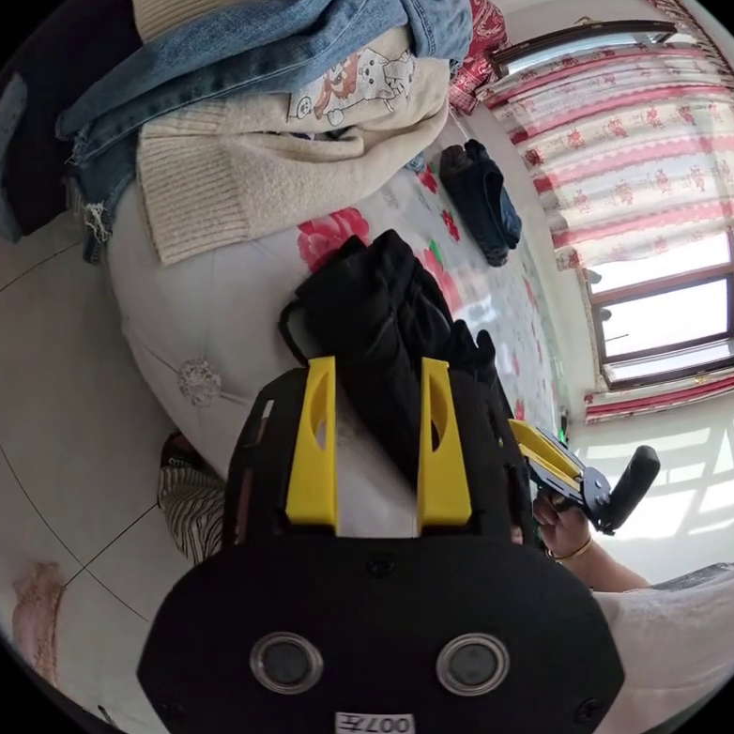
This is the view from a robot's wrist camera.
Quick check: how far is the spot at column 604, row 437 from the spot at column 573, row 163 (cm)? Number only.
245.2

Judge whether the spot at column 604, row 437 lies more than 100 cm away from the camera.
Yes.

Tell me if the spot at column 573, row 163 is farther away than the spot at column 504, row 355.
Yes.

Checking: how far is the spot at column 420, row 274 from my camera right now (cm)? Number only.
32.2

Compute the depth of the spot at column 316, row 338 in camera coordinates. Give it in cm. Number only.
23.6

